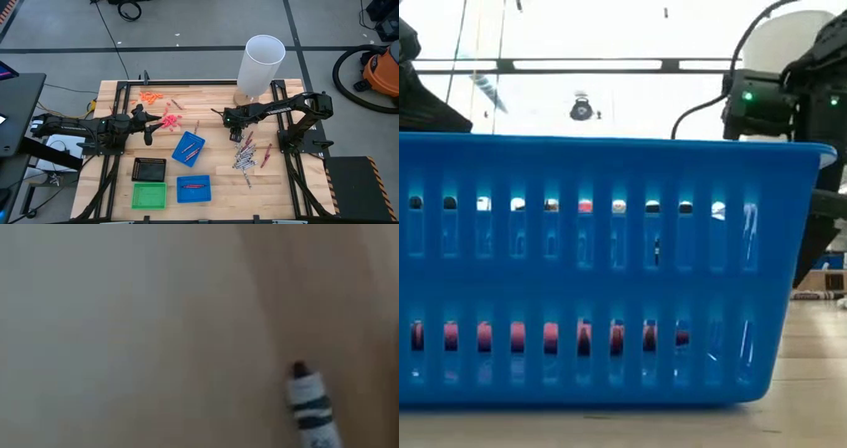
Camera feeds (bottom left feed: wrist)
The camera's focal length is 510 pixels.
In this image, the depth of pixel (181, 240) is roughly 0.12 m.
Relative to the camera, pixel (39, 321) sits at a depth of 0.12 m.
Looking through the camera, pixel (268, 234) is about 0.12 m away.
The camera is separated from pixel (100, 355) by 0.12 m.
